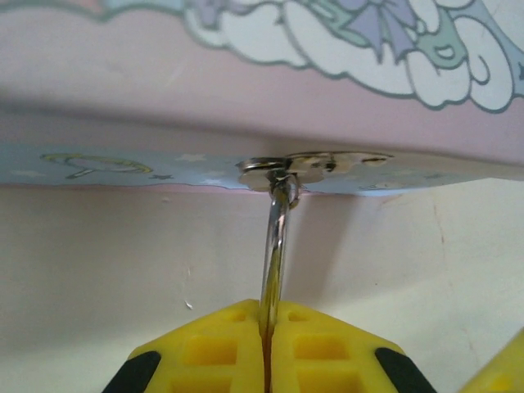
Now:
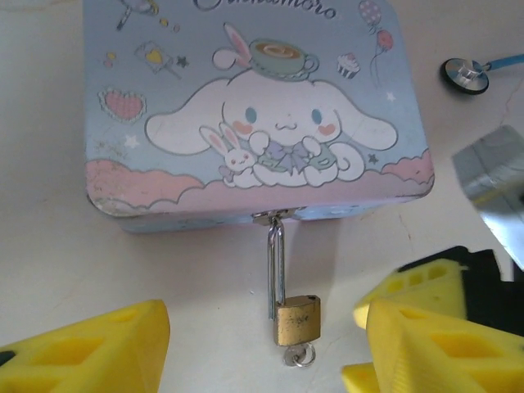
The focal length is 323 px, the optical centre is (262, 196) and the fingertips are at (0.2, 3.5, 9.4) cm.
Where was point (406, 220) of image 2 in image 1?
[441, 214]
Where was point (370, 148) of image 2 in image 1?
[521, 52]
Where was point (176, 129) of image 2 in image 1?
out of view
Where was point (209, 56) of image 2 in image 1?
out of view
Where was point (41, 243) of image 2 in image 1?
out of view
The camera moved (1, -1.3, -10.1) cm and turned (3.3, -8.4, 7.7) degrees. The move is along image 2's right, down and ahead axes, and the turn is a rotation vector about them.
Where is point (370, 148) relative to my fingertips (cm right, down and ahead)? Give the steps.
Match in image 1: (521, 52)
Lens distortion: small
With the camera's turn undone = (521, 52) rotated by (-3.3, 8.4, -7.7) degrees = (576, 16)
Shift in x = 576 − 370 = 206 px
Pixels from centre = 576 − 262 = 314 px
Depth = (focal length × move right − pixels from centre × move ahead) / shift = (323 × 1 − 314 × (-10.1)) / 206 = (323 − (-3171.4)) / 206 = 3494.4 / 206 = 17.0 cm
Right of the camera = (x − centre x) × depth / focal length = (370 − 262) × 17.0 / 323 = 5.7 cm
Down from the camera = (y − centre y) × depth / focal length = (148 − 196) × 17.0 / 323 = -2.5 cm
From the fingertips = (right, down, depth) − fingertips = (5.7, -2.5, 17.0) − (0.2, 3.5, 9.4) = (5.5, -6.0, 7.6) cm
Between the fingers? no
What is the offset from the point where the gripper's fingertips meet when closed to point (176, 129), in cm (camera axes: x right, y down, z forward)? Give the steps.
Match in image 1: out of view, so can't triangulate
Depth by eye ≈ 14.2 cm
Right of the camera = (x − centre x) × depth / focal length = (176 − 262) × 14.2 / 323 = -3.8 cm
Down from the camera = (y − centre y) × depth / focal length = (129 − 196) × 14.2 / 323 = -2.9 cm
From the fingertips = (right, down, depth) − fingertips = (-3.8, -2.9, 14.2) − (0.2, 3.5, 9.4) = (-4.0, -6.4, 4.8) cm
Between the fingers? no
